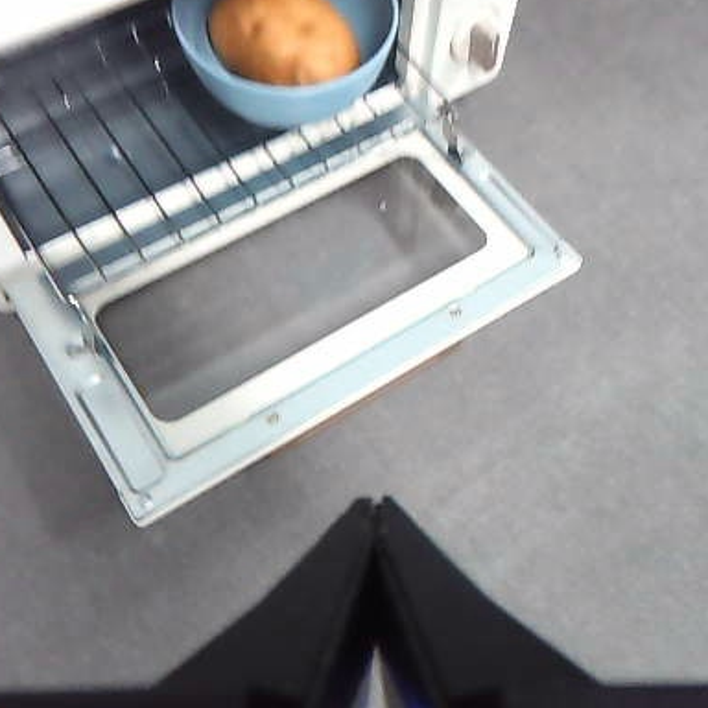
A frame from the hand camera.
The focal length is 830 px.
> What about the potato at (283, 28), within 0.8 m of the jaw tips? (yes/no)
yes
